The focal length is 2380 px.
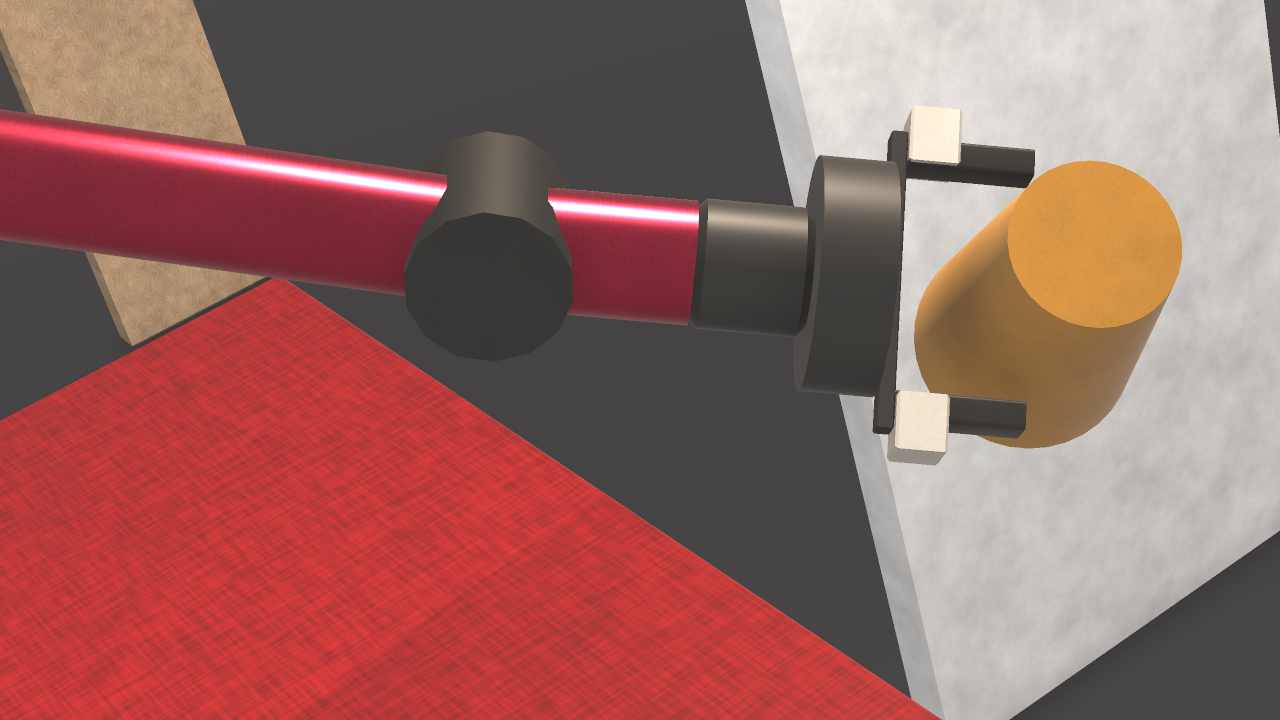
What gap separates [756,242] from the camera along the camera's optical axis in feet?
2.62

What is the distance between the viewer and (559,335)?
339.9 cm

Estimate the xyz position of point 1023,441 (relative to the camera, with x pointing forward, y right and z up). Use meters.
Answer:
(0.861, 0.139, -0.030)

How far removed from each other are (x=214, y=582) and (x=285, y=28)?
132.92 inches

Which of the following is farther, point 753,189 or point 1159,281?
point 753,189

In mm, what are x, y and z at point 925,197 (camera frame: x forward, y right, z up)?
(2182, 262, 149)

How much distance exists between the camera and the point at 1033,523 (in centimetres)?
240.7

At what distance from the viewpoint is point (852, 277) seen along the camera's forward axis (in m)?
0.78

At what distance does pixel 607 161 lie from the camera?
12.583ft

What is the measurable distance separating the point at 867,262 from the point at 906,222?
1411mm

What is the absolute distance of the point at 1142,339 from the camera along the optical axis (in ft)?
2.61

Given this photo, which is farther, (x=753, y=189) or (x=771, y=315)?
(x=753, y=189)

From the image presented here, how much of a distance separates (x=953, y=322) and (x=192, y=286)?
299.3 centimetres

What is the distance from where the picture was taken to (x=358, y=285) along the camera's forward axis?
0.81 meters

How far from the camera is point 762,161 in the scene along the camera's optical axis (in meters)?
3.70

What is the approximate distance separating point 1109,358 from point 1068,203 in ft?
0.18

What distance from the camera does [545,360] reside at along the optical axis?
334.9 centimetres

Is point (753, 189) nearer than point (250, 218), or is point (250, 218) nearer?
point (250, 218)

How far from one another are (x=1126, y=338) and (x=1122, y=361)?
1.04 inches

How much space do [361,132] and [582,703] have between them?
3.01 meters

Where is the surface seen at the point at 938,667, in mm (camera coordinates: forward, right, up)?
(2397, 301, -310)
